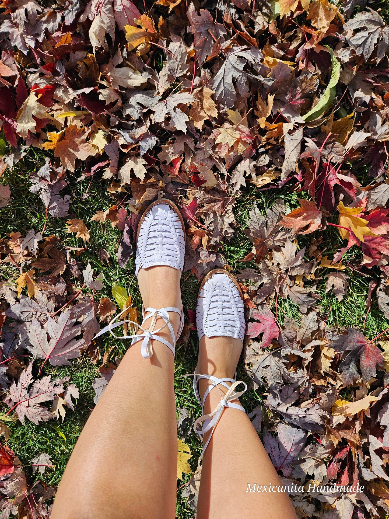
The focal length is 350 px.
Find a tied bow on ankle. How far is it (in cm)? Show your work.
Location: (147, 331)
Endpoints: (93, 338), (181, 326)
Size in pixels = sqrt((181 - 93)^2 + (338 - 326)^2) = 89 px
Actual size ≈ 13.4 cm
Distance from the camera = focal length * actual size / size in pixels = 350 * 13.4 / 89 = 52.7 cm
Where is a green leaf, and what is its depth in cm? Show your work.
Location: (327, 91)
Endpoints: (312, 120), (337, 61)
Size in pixels = sqrt((337 - 312)^2 + (120 - 61)^2) = 64 px
Actual size ≈ 10.7 cm
Distance from the camera = focal length * actual size / size in pixels = 350 * 10.7 / 64 = 58.5 cm
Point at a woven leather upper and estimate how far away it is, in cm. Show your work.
Location: (160, 239)
Endpoints: (157, 264), (164, 203)
Size in pixels = sqrt((164 - 157)^2 + (264 - 203)^2) = 61 px
Actual size ≈ 11.3 cm
Distance from the camera = focal length * actual size / size in pixels = 350 * 11.3 / 61 = 64.8 cm
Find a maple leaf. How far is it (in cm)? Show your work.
Location: (204, 32)
Endpoints: (191, 2), (210, 54)
Size in pixels = sqrt((210 - 191)^2 + (54 - 2)^2) = 55 px
Actual size ≈ 9.2 cm
Distance from the camera = focal length * actual size / size in pixels = 350 * 9.2 / 55 = 58.5 cm
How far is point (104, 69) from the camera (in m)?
0.594
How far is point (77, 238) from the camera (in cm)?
65.5
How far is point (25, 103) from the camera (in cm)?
60.4
